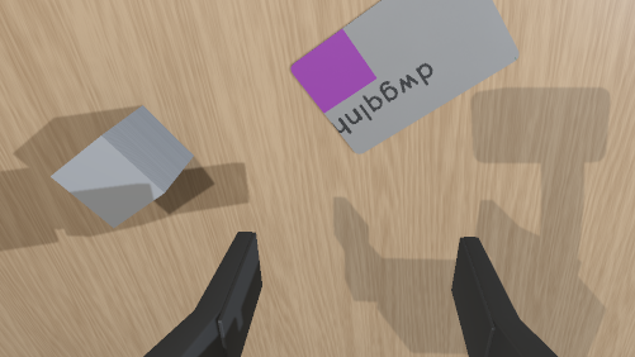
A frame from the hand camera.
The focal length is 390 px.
Please report the left/right offset of the cube at (124, 167) from the gripper. Round it.
Left 0.09 m.
Is the card at (408, 53) positioned to the left or right of the gripper in this frame?
Right.
on the wrist cam picture how far up or down is the card at (408, 53) from where the fingers aim
Round it.
Up 0.05 m.
In gripper-forward terms, how far away is the cube at (124, 167) from the tips? Round it.
0.04 m.
